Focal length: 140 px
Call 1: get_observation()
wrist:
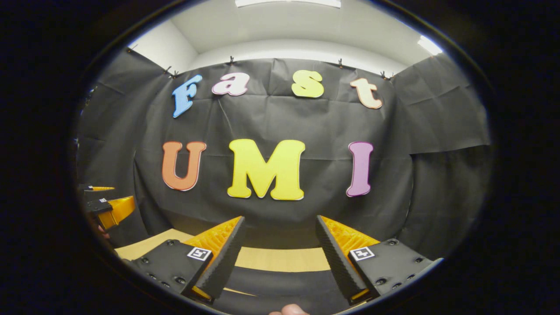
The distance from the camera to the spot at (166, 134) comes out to sixty-nine centimetres.
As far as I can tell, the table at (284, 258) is forty-nine centimetres from the camera.
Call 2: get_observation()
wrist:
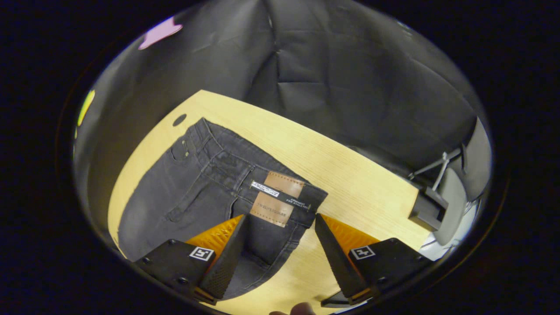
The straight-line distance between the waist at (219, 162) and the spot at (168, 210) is fifteen centimetres.
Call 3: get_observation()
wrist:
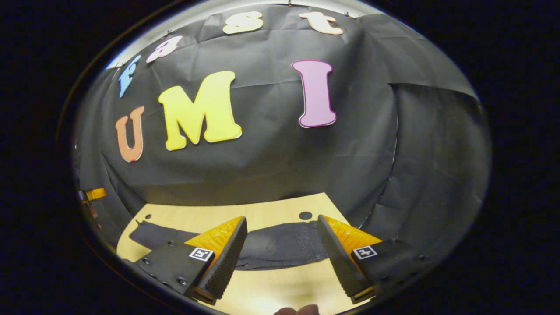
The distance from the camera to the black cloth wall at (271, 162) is fifty-seven centimetres.
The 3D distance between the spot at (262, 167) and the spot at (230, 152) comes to fifteen centimetres.
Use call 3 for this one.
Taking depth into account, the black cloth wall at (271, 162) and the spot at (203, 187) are thirty-four centimetres apart.
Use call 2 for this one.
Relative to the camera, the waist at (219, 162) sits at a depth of twenty-two centimetres.
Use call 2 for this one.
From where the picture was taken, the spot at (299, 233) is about fifteen centimetres away.
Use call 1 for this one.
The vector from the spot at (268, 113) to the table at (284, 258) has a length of eighty-five centimetres.
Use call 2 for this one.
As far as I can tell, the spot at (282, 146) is twenty-four centimetres from the camera.
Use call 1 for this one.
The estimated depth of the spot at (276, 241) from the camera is sixty-six centimetres.
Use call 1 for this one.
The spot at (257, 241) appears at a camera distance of sixty-five centimetres.
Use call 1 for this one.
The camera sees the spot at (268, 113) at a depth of seventy-three centimetres.
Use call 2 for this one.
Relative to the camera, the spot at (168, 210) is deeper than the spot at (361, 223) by two centimetres.
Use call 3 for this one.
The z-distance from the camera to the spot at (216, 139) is fifty centimetres.
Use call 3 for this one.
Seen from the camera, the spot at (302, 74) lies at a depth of forty-six centimetres.
